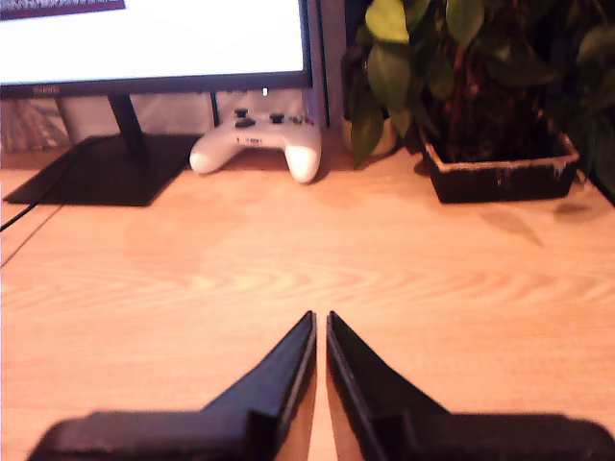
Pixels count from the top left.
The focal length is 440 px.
spatial distance the dark rectangular planter at (500,177) to the smooth white controller at (258,144) - 25.6 centimetres
spatial distance the spot at pixel (167,200) to the leafy plant at (461,67) - 32.9 centimetres
spatial distance the spot at pixel (597,182) to the spot at pixel (194,354) - 39.5 centimetres
spatial distance the spot at pixel (97,259) to the spot at pixel (266,368) - 35.3 centimetres
spatial distance the spot at pixel (58,211) to the spot at pixel (129,87) - 15.7 centimetres
depth to the leafy plant at (461,67) - 42.1 centimetres
camera-to-spot at pixel (167,200) distance - 47.5 centimetres
distance from camera to the dark rectangular planter at (500,177) - 39.2 centimetres
